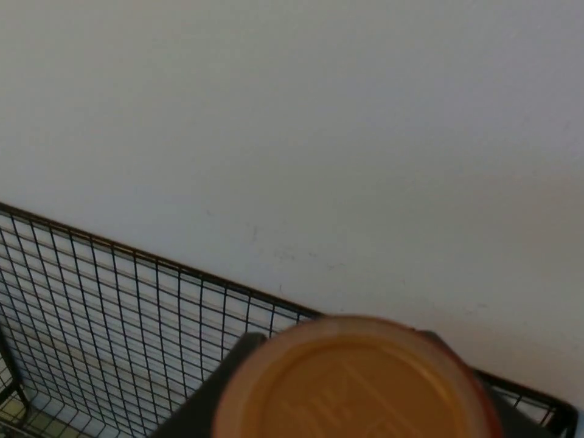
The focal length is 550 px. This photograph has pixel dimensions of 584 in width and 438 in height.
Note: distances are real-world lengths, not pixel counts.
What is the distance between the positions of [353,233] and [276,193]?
39 mm

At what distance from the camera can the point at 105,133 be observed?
10.75 inches

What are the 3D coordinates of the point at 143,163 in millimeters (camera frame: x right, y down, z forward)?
(-73, -27, 275)

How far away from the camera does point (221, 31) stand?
0.218 m

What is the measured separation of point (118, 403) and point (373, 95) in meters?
0.355

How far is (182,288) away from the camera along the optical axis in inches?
12.69

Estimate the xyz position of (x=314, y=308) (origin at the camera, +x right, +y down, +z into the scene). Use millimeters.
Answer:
(11, 46, 283)

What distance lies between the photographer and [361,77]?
20.3 cm

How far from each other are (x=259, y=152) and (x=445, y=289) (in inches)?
4.02

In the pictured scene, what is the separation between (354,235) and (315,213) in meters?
0.020

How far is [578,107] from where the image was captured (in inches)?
7.02

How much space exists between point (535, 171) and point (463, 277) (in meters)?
0.059

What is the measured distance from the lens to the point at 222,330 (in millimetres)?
329

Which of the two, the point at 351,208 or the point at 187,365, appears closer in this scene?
the point at 351,208

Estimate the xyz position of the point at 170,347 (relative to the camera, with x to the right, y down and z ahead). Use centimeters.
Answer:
(-8.0, 8.5, 36.7)

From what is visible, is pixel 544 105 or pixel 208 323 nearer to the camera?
pixel 544 105

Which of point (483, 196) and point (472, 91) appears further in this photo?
point (483, 196)

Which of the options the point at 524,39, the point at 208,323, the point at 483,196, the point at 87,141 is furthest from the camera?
the point at 208,323

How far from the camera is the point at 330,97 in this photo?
212 mm

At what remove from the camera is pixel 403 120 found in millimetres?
205

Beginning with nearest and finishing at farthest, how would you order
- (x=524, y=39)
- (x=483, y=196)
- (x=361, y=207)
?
(x=524, y=39)
(x=483, y=196)
(x=361, y=207)

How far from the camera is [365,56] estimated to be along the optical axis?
0.198m

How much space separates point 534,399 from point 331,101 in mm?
163
